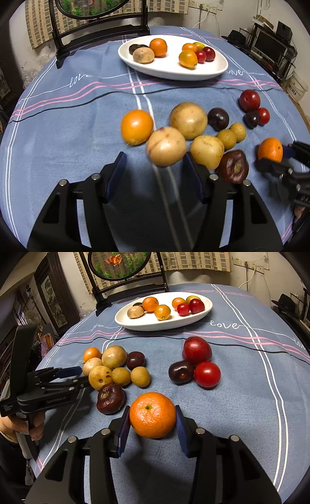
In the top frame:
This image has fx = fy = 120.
In three-dimensional space, how far apart are the tan fruit at column 166, row 146 and pixel column 84, row 121 (cm)?
about 12.1 cm
how far between pixel column 128, row 209 and pixel column 113, row 183
Report lengths in cm.
about 4.4 cm
Estimate the camera's range to pixel column 84, row 121. Report lengths in cm.
about 14.8 cm
What's the distance to the tan fruit at column 166, row 146 from the camera position (cm)?
about 10.4 cm
